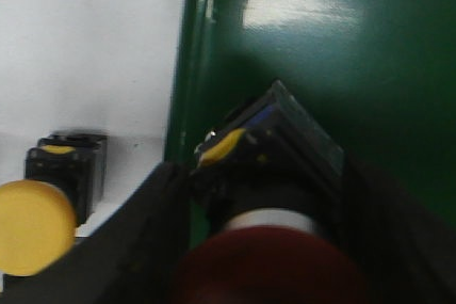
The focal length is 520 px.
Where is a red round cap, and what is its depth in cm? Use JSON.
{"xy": [261, 291], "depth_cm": 9.5}
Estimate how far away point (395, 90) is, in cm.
20.9
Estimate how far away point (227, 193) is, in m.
0.129
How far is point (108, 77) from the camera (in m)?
0.270
